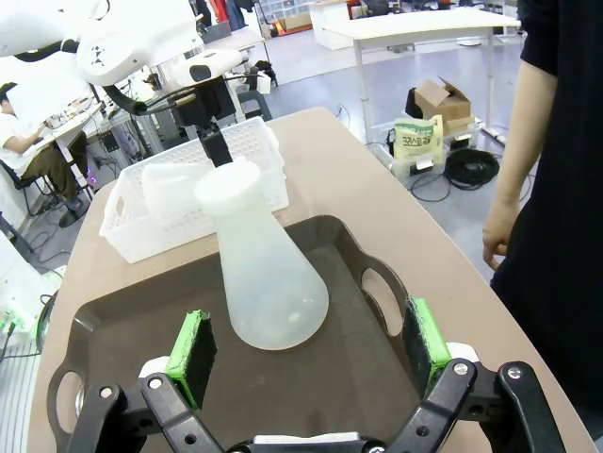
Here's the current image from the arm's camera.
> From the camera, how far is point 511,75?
roughly 291.0 cm
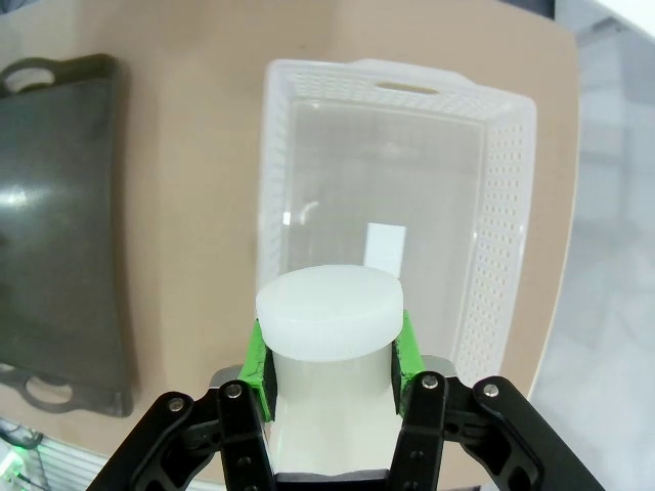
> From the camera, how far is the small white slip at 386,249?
roughly 34.5 cm
